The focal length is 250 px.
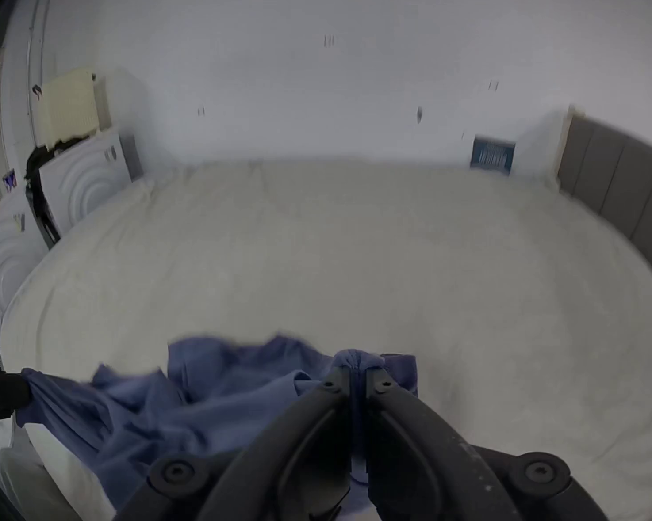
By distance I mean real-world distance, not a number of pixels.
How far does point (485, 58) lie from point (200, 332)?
1.127m

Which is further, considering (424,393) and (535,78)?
(535,78)

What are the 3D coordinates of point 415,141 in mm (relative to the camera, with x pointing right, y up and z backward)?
(331, 463, -853)

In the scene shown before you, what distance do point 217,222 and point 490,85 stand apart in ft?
3.295

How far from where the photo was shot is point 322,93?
83.4 centimetres

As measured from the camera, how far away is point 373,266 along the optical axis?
398mm

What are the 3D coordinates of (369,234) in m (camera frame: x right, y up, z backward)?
(0.081, 0.049, -0.471)

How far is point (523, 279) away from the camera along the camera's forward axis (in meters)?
0.327

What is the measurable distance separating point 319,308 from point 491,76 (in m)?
0.977

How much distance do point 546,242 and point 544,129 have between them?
659 millimetres

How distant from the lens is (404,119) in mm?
815

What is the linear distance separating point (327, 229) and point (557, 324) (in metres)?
0.440

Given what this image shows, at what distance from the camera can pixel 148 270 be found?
0.451m

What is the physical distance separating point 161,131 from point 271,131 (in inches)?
28.52

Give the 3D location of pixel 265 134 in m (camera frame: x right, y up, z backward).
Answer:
(-0.278, 0.543, -0.994)

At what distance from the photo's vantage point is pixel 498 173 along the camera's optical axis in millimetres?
766

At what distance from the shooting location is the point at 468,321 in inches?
11.41

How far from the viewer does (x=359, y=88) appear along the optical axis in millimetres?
790

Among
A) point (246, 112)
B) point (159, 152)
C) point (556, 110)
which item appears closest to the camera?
point (556, 110)

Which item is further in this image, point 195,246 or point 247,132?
point 247,132

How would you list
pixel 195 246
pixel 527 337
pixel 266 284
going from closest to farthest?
pixel 527 337 → pixel 266 284 → pixel 195 246

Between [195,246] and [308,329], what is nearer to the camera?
[308,329]

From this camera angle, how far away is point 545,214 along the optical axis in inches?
18.86
